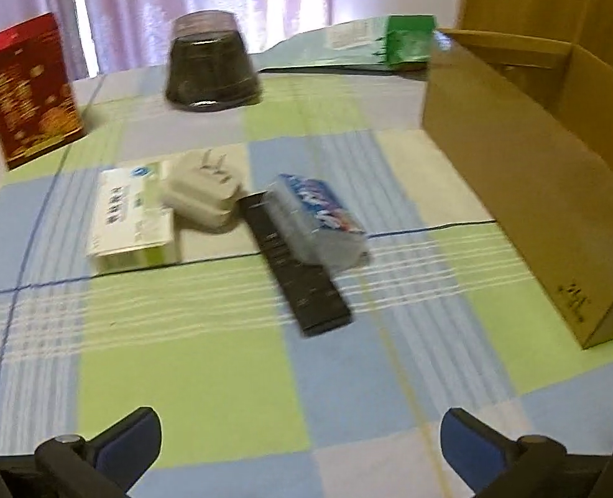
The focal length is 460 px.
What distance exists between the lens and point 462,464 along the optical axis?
0.374 feet

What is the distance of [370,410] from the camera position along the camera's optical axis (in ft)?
0.90

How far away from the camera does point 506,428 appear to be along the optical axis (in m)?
0.26

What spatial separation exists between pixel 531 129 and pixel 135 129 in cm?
43.2

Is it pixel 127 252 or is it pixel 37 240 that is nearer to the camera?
pixel 127 252

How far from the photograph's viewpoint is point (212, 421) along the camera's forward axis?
26.5 cm

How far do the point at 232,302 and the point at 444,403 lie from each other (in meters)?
0.17

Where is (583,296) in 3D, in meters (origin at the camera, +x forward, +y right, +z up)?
(0.300, 0.206, -0.030)

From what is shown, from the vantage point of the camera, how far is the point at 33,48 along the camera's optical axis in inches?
16.04

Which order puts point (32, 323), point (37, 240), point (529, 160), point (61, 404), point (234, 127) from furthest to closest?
point (234, 127) → point (37, 240) → point (529, 160) → point (32, 323) → point (61, 404)

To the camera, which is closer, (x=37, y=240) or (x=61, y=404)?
(x=61, y=404)

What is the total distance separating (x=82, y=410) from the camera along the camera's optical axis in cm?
26.5

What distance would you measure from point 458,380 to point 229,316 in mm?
166

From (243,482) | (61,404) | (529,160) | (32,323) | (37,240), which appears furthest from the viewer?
(37,240)

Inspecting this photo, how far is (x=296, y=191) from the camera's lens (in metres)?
0.36

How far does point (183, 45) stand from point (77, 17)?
3.429 feet

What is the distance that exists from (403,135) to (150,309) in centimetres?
34.3

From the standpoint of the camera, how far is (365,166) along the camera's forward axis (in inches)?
18.48

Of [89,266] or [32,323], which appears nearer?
[32,323]

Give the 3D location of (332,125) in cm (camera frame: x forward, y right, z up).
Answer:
(53.0, 3.0, 14.5)

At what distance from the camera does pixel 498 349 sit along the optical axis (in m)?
0.31

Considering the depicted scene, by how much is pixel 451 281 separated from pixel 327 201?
117 mm

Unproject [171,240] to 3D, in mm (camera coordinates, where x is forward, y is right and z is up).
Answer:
(351, -105, 8)
